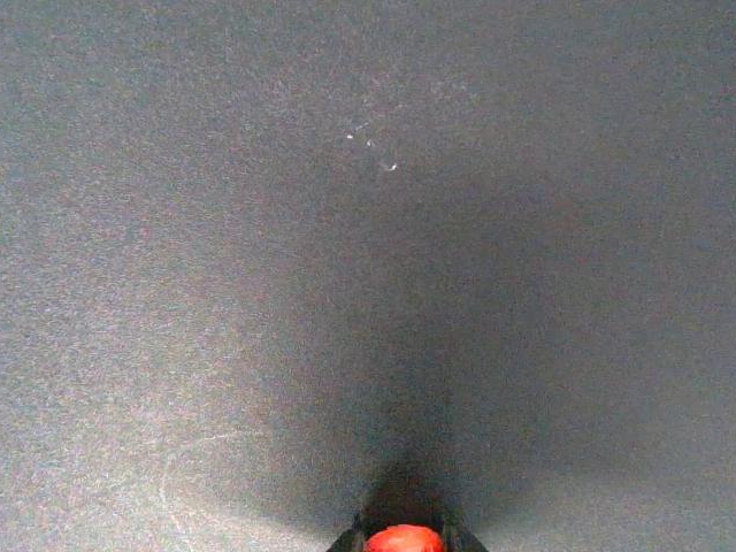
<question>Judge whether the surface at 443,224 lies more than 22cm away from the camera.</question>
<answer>nope</answer>
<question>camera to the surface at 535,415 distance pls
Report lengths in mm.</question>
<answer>The depth is 105mm.</answer>
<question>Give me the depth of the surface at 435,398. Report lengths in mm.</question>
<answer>About 105mm from the camera.</answer>
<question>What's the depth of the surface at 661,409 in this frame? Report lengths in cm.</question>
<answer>It's about 10.4cm away.</answer>
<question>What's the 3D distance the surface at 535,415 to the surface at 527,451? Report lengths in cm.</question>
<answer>Just about 0.8cm.</answer>
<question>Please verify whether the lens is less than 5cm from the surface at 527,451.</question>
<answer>nope</answer>
